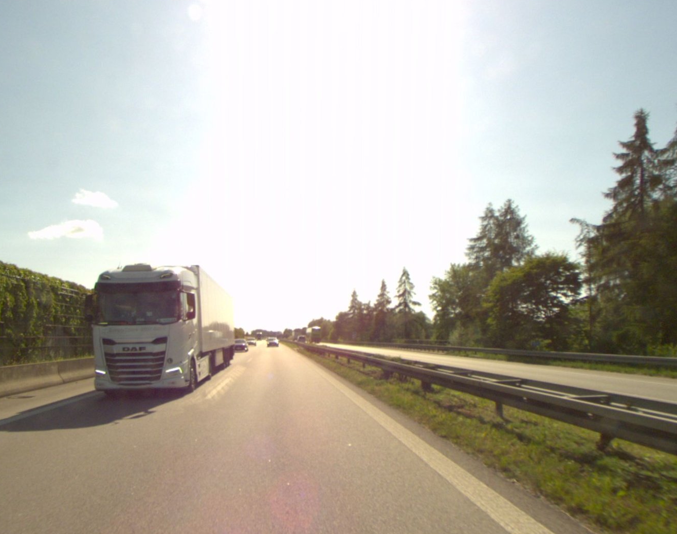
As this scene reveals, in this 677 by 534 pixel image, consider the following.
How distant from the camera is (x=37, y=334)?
1779cm

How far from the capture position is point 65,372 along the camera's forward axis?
53.7 feet

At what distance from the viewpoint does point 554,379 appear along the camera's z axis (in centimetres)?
2234

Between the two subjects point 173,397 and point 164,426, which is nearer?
point 164,426

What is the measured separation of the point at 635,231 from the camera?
29157 millimetres

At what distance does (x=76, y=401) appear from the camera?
473 inches

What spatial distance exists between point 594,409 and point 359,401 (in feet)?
18.9

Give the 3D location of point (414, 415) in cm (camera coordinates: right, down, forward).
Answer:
(155, 318, 983)

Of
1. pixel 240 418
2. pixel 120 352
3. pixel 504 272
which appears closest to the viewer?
pixel 240 418

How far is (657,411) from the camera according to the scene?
12540 millimetres

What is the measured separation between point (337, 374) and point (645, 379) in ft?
42.7

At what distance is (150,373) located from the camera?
11.5 metres

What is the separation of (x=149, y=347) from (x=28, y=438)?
4.31 meters

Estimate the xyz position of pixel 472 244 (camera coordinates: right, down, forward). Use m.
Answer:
(13.05, -1.85, 50.79)

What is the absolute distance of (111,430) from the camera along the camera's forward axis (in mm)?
7897

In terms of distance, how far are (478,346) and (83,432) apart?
38.4 meters

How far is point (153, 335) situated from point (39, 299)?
1003 centimetres

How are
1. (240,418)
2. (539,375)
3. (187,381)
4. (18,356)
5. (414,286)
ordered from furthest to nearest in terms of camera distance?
1. (414,286)
2. (539,375)
3. (18,356)
4. (187,381)
5. (240,418)

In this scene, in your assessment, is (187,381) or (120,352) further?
(187,381)

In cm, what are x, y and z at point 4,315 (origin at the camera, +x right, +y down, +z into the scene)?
(-1220, 167, 1549)

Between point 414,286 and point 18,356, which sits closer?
point 18,356

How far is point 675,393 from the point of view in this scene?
1787 centimetres

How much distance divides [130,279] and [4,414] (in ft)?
14.7
